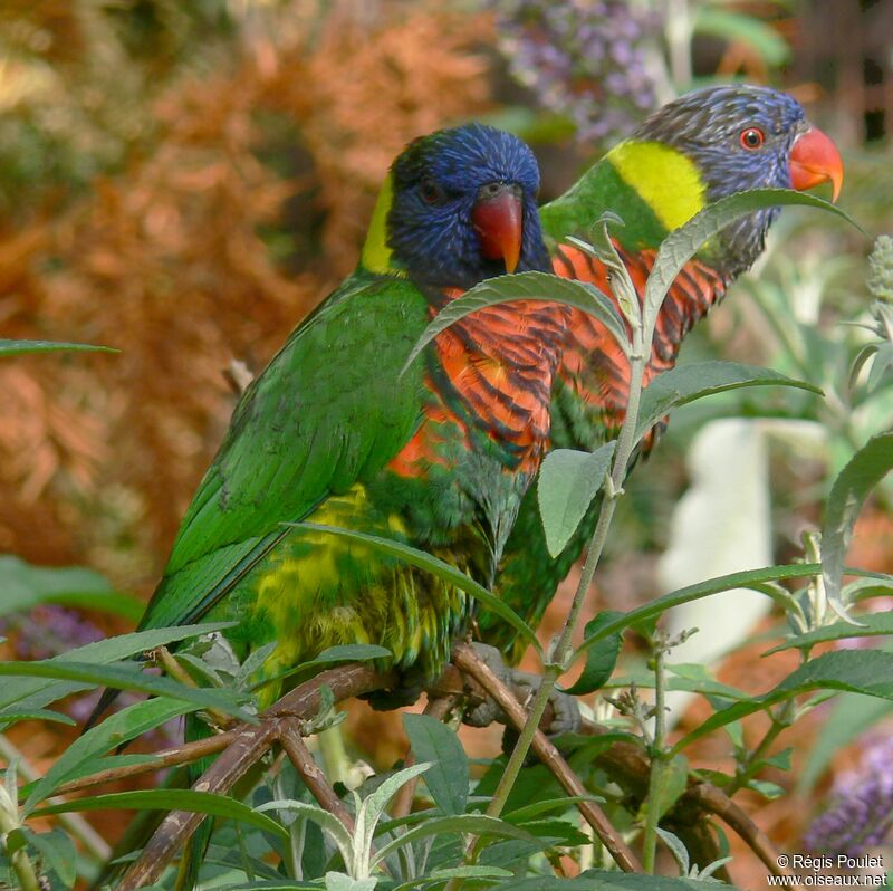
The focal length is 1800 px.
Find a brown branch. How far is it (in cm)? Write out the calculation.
Pixel: (548, 757)
Edge pixels: (459, 643), (637, 871)
Span in the image = sqrt((637 - 459)^2 + (871 - 643)^2) = 289 px
Actual span: about 9.2 cm
Depth = focal length * actual span / span in the image = 1800 * 9.2 / 289 = 57.3 cm
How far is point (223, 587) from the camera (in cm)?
79.5
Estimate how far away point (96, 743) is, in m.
0.521
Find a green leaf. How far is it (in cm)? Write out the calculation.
Pixel: (434, 571)
Edge pixels: (284, 524), (541, 648)
Span in the image = sqrt((541 - 284)^2 + (648 - 524)^2) = 285 px
Actual span: about 8.4 cm
Depth = focal length * actual span / span in the image = 1800 * 8.4 / 285 = 53.1 cm
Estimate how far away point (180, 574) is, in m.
0.814
